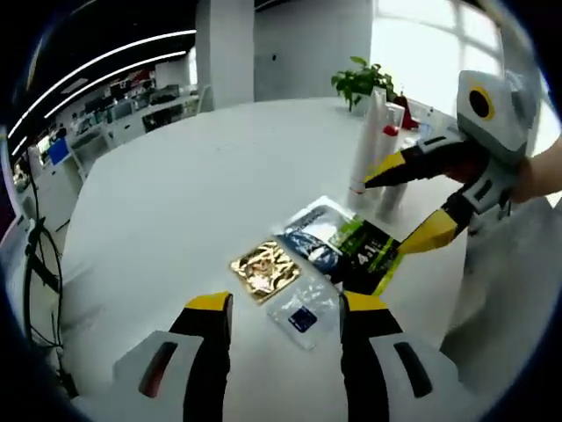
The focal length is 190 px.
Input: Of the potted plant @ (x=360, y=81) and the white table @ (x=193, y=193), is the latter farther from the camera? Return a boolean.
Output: False
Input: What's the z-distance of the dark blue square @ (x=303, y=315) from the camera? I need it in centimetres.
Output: 16.9 centimetres
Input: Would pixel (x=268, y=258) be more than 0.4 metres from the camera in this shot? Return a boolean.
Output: False
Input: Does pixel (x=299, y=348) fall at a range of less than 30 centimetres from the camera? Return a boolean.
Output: True
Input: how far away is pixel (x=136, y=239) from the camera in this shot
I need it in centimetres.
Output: 22.6 centimetres
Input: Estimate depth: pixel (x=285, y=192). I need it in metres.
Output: 0.320 metres
